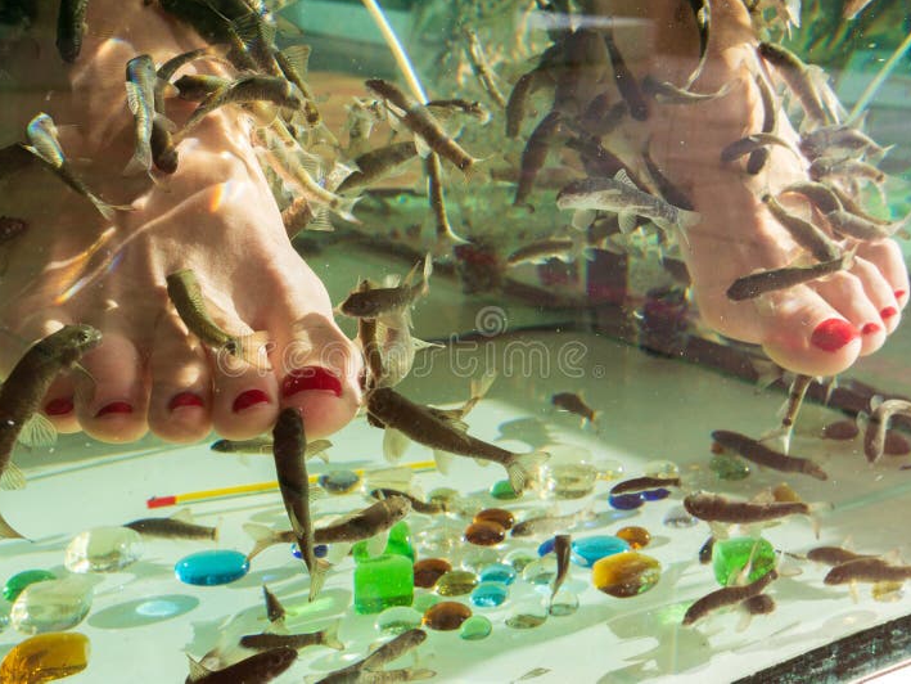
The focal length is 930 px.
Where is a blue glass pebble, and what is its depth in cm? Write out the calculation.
Pixel: (212, 567)
Endpoints: (176, 571), (249, 563)
Apparent size = √((249 − 176)² + (571 − 563)²) = 73 px
Physical size ≈ 1.9 cm
Depth = focal length × physical size / apparent size = 930 × 1.9 / 73 = 24.2 cm
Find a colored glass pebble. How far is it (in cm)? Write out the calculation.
Pixel: (53, 604)
Endpoints: (12, 619), (93, 590)
Apparent size = √((93 − 12)² + (619 − 590)²) = 86 px
Physical size ≈ 2.0 cm
Depth = focal length × physical size / apparent size = 930 × 2.0 / 86 = 21.6 cm
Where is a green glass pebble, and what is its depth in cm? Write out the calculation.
Pixel: (383, 583)
Endpoints: (355, 602), (413, 563)
Apparent size = √((413 − 355)² + (602 − 563)²) = 70 px
Physical size ≈ 1.7 cm
Depth = focal length × physical size / apparent size = 930 × 1.7 / 70 = 22.6 cm
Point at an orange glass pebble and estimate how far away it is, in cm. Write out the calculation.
Pixel: (626, 574)
Endpoints: (591, 577), (659, 571)
Apparent size = √((659 − 591)² + (577 − 571)²) = 68 px
Physical size ≈ 1.8 cm
Depth = focal length × physical size / apparent size = 930 × 1.8 / 68 = 24.6 cm
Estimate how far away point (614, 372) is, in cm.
32.6
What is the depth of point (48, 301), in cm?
20.8
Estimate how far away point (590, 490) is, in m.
0.293
